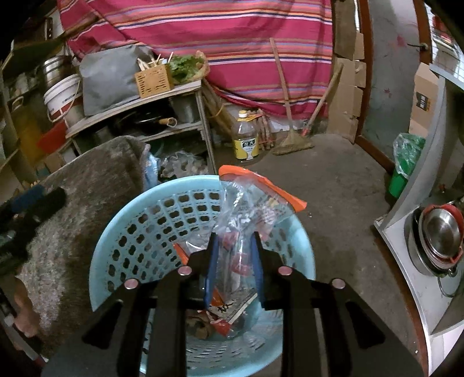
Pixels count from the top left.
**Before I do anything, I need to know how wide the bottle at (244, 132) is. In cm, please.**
14.9 centimeters wide.

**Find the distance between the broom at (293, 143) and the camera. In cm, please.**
I'd estimate 117.7 centimeters.

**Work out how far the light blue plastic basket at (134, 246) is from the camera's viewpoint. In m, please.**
That's 0.226 meters.

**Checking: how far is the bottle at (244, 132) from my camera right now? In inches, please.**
Approximately 39.9 inches.

